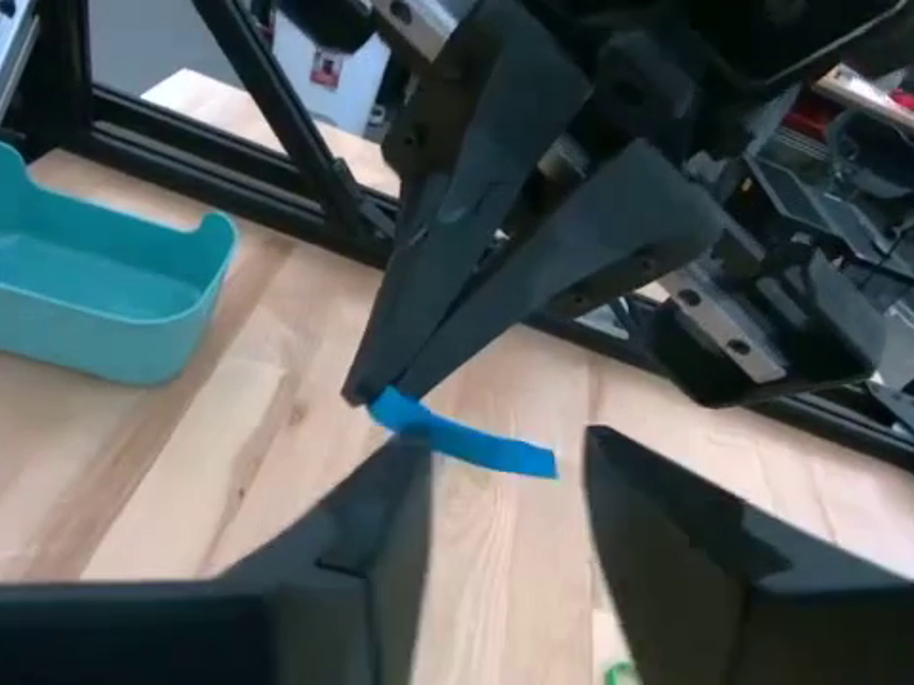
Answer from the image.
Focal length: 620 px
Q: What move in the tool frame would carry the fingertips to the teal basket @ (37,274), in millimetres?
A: left by 243, down by 28 and forward by 241
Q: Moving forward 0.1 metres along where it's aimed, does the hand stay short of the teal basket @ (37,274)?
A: yes
